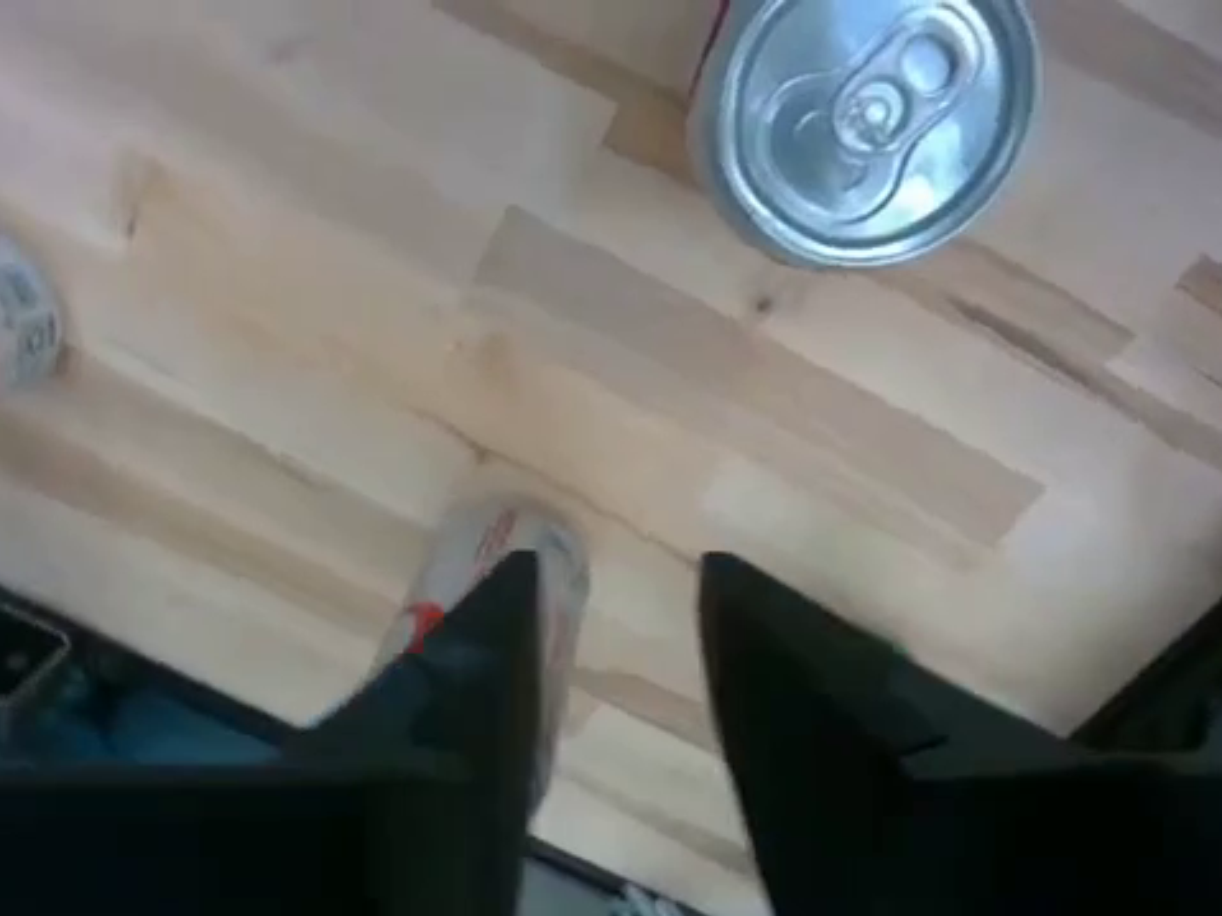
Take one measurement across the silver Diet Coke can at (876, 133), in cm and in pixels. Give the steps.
Real size ≈ 5.8 cm
Opposite edges: (690, 133), (1024, 133)
Size in pixels = 1024 - 690 = 334 px
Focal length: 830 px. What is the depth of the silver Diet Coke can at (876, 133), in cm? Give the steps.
Distance = focal length × real size / size in pixels = 830 × 5.8 / 334 = 14.4 cm
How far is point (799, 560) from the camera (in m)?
0.324
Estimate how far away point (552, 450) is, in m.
0.319
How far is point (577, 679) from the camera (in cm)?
36.6
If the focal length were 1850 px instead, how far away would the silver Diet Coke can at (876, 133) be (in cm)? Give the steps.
Distance = focal length × real size / size in pixels = 1850 × 5.8 / 334 = 32.1 cm
